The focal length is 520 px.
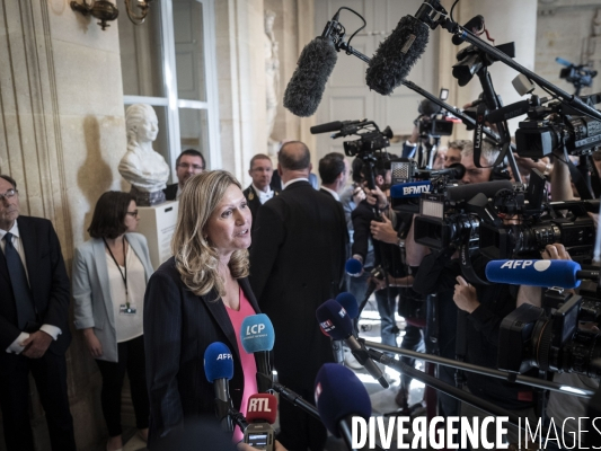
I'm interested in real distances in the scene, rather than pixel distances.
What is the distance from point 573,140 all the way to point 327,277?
144cm

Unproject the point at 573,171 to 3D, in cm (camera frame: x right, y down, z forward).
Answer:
(105, -21, 200)

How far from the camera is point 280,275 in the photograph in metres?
2.83

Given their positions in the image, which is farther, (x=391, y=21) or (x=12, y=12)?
(x=391, y=21)

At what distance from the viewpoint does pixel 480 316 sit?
205 centimetres

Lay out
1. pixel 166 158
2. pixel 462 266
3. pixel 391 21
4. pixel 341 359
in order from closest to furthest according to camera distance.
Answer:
pixel 341 359 < pixel 462 266 < pixel 166 158 < pixel 391 21

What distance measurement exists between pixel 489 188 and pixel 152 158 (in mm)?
2252

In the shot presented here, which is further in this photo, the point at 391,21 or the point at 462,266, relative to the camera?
the point at 391,21

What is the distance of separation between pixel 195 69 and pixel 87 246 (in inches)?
109

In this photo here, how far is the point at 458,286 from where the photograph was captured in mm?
2152

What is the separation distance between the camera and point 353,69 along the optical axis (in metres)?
7.71

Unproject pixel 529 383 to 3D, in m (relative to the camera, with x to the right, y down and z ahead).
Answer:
(0.49, 0.34, 1.11)

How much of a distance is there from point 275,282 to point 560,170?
152 centimetres

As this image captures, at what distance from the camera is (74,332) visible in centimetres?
307

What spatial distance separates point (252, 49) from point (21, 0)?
128 inches

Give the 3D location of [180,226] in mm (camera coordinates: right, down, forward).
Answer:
(-395, 2, 1732)

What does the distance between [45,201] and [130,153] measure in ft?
2.04

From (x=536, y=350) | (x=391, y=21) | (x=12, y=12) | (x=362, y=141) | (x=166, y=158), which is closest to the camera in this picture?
(x=536, y=350)

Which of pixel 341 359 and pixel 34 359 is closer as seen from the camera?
pixel 341 359

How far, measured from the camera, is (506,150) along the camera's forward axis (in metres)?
2.20

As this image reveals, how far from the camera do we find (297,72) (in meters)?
2.18

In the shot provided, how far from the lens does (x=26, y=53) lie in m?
2.71

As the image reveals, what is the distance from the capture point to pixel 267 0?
6.98 meters
